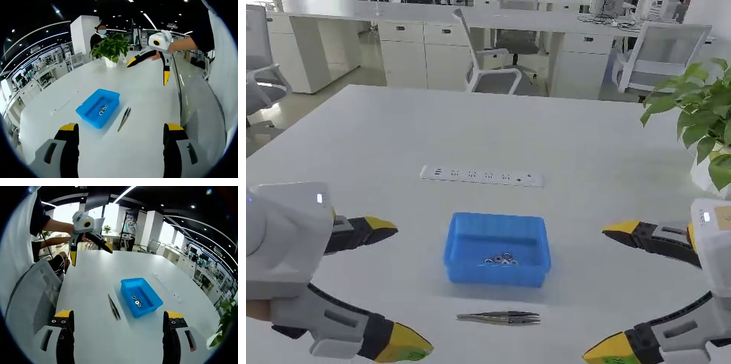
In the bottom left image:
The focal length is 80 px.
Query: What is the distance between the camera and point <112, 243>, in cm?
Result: 288.2
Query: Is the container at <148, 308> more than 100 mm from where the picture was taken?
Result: Yes
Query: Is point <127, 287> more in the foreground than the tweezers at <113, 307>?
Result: No
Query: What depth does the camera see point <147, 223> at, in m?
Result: 3.465
